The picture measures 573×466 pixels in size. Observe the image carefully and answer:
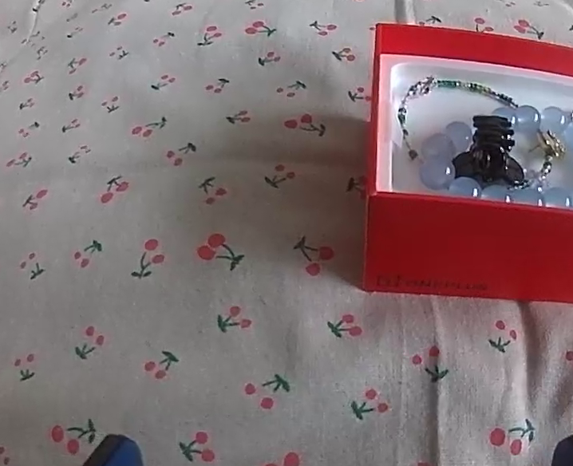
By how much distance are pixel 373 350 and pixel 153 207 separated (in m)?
0.108

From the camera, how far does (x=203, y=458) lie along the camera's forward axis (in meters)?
0.148

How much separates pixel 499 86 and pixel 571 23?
0.419 ft

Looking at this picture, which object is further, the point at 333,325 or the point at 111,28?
the point at 111,28

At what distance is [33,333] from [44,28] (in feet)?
0.888

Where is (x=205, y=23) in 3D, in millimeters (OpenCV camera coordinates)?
(-51, -128, 278)

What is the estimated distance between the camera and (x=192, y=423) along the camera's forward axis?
0.154m

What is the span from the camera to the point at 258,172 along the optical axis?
208 mm

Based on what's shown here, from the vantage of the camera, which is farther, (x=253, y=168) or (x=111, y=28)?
(x=111, y=28)

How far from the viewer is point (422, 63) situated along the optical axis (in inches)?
7.36

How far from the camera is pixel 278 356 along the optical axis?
164 mm

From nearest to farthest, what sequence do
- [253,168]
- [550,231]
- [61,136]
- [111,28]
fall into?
1. [550,231]
2. [253,168]
3. [61,136]
4. [111,28]

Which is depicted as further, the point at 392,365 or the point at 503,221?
the point at 392,365

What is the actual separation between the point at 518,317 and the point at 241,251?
10.8 centimetres

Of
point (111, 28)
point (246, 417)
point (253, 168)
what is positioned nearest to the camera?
point (246, 417)

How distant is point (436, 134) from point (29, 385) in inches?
7.02

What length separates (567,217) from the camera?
127 mm

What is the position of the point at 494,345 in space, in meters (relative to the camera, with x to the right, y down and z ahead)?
(0.074, 0.039, 0.160)

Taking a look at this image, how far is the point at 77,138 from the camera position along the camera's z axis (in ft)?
0.794

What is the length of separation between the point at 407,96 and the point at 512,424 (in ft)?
0.415

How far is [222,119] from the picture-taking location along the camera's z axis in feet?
0.756

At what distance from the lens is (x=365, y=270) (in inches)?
6.61

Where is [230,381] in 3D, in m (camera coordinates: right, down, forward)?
(-0.020, 0.050, 0.161)
